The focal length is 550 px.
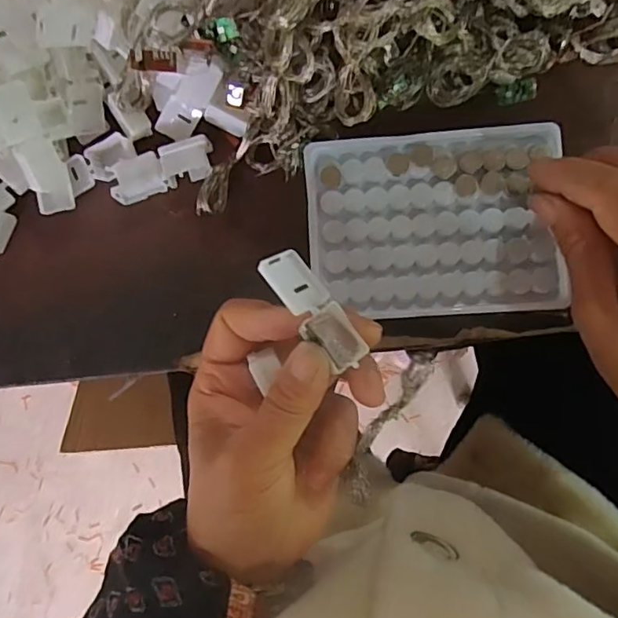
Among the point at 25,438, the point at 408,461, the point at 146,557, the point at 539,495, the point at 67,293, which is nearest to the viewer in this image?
the point at 146,557

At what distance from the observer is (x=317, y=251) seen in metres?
0.290

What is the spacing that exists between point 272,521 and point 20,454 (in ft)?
3.376

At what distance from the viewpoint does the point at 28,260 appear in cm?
32.7

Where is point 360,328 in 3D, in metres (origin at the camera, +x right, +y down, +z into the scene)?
(0.021, 0.008, 0.226)

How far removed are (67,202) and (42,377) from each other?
0.335 ft

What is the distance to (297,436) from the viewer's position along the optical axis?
0.227 meters

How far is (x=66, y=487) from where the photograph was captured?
1.074 m

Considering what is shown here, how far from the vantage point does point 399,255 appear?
286 millimetres

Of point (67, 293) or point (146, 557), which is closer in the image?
point (146, 557)

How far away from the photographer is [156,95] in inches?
12.03

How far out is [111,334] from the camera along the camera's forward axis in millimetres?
320

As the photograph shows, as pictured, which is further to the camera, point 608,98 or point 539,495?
point 539,495

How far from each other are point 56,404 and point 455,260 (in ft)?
3.285

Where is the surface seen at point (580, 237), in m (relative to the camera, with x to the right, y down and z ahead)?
(0.117, -0.031, 0.236)

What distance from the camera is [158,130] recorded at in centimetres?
30.9

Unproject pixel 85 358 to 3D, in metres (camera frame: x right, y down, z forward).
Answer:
(-0.130, 0.029, 0.319)

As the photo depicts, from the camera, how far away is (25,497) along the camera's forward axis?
1.079 meters

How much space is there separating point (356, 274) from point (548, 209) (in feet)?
0.316

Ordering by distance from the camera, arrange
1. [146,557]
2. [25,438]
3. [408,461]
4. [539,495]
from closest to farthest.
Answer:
[146,557]
[539,495]
[408,461]
[25,438]

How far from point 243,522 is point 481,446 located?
26.4 cm

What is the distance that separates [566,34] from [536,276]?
0.126 m
